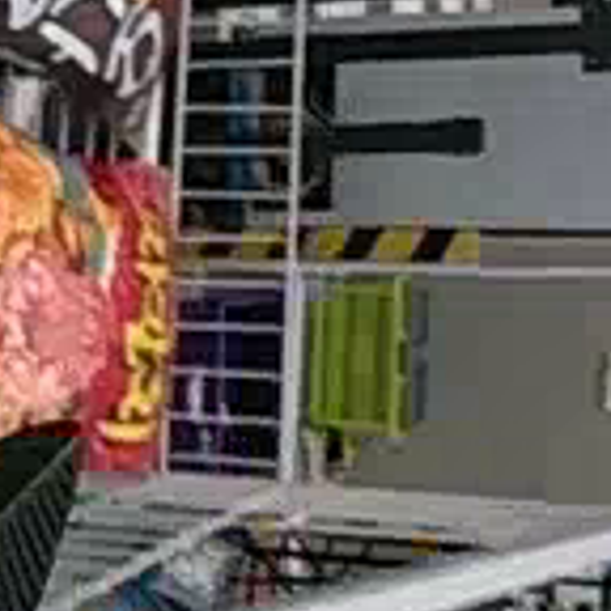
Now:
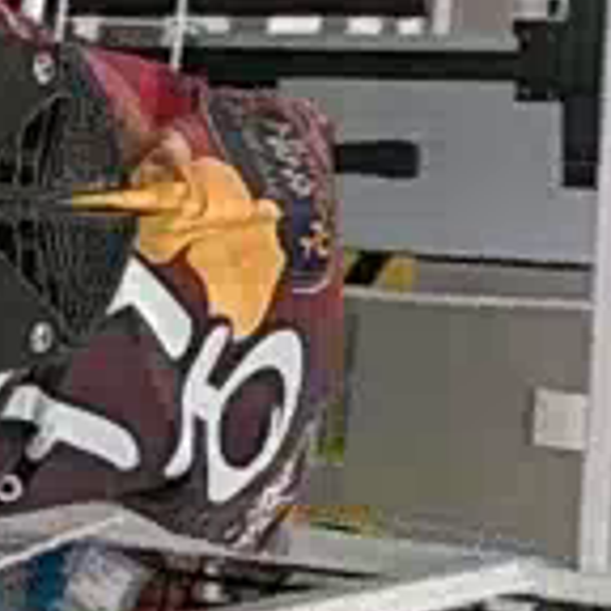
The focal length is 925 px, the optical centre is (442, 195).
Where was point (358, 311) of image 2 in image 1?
[426, 287]
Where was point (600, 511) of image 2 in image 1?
out of view
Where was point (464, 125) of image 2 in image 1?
[528, 98]
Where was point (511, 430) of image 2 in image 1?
[584, 396]
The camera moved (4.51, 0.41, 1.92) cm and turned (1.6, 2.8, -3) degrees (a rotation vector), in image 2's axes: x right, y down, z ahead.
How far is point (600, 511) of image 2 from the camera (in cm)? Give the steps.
Match in image 1: out of view, so can't triangulate
Estimated depth: about 46.9 cm
